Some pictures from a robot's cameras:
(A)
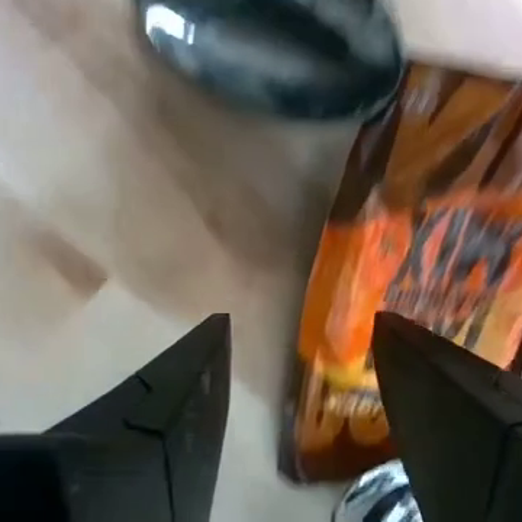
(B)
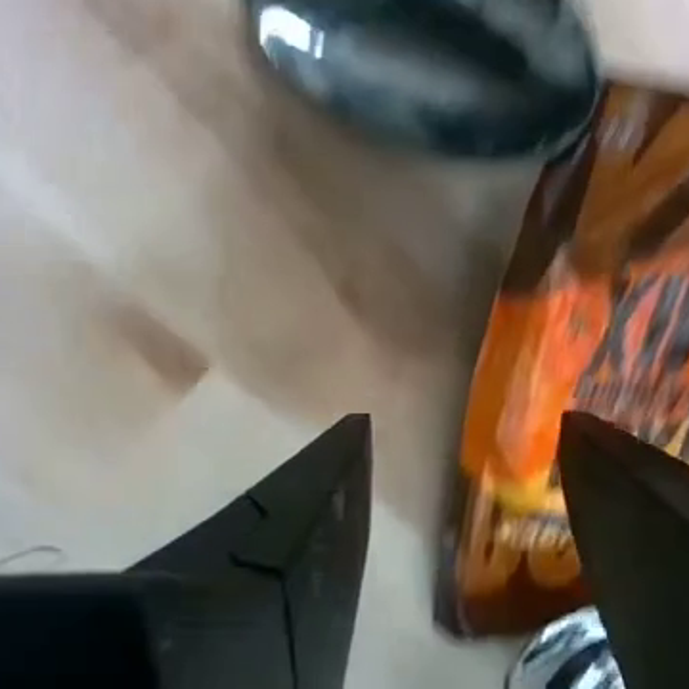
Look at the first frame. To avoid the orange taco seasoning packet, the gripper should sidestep left.
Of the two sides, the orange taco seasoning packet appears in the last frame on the right.
